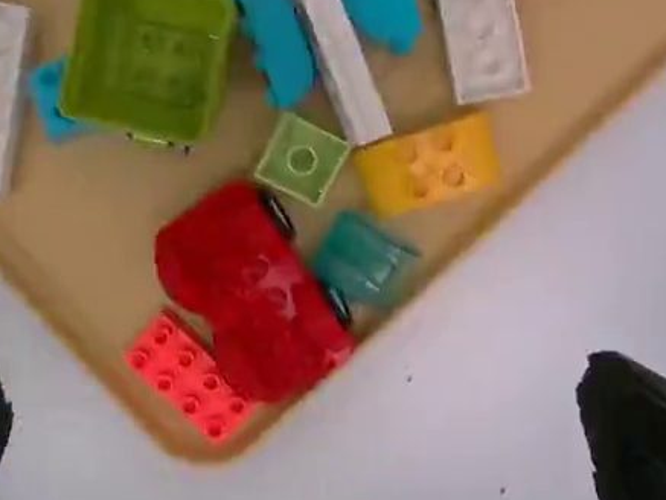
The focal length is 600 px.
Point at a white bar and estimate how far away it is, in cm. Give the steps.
Pixel: (334, 29)
Opposite edges: (312, 37), (351, 22)
Size in pixels = √((351 − 312)² + (37 − 22)²) = 42 px
Actual size ≈ 1.7 cm
Distance from the camera = focal length × actual size ÷ size in pixels = 600 × 1.7 ÷ 42 = 24.3 cm
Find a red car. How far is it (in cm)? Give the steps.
Pixel: (252, 288)
Opposite edges: (190, 208), (309, 388)
Size in pixels = √((309 − 190)² + (388 − 208)²) = 216 px
Actual size ≈ 9.7 cm
Distance from the camera = focal length × actual size ÷ size in pixels = 600 × 9.7 ÷ 216 = 26.9 cm
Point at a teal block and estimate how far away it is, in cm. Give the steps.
Pixel: (365, 259)
Opposite edges: (322, 238), (397, 284)
Size in pixels = √((397 − 322)² + (284 − 238)²) = 88 px
Actual size ≈ 4.1 cm
Distance from the camera = focal length × actual size ÷ size in pixels = 600 × 4.1 ÷ 88 = 28.0 cm
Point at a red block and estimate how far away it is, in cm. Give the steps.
Pixel: (192, 377)
Opposite edges: (144, 331), (240, 427)
Size in pixels = √((240 − 144)² + (427 − 331)²) = 136 px
Actual size ≈ 6.5 cm
Distance from the camera = focal length × actual size ÷ size in pixels = 600 × 6.5 ÷ 136 = 28.7 cm
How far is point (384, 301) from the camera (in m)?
0.28
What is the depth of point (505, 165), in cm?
27.6
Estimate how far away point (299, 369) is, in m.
0.26
